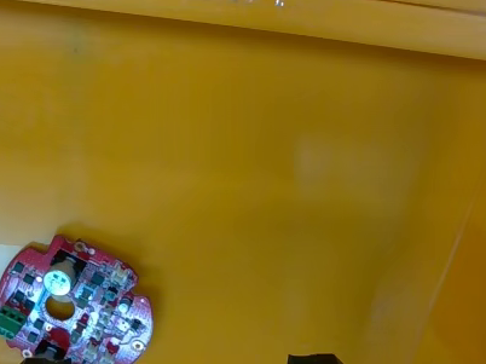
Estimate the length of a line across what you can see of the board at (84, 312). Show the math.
Real span ≈ 9.2 cm
Edge pixels: (1, 277), (151, 340)
Span in the image = sqrt((151 - 1)^2 + (340 - 277)^2) = 163 px
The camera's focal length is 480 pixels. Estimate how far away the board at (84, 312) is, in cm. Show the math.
Depth = focal length * real span / span in the image = 480 * 9.2 / 163 = 27.1 cm
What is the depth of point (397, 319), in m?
0.293
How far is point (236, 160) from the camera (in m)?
0.249
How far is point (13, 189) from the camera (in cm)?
25.1
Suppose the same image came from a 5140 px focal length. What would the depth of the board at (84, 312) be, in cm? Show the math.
Depth = focal length * real span / span in the image = 5140 * 9.2 / 163 = 290.1 cm
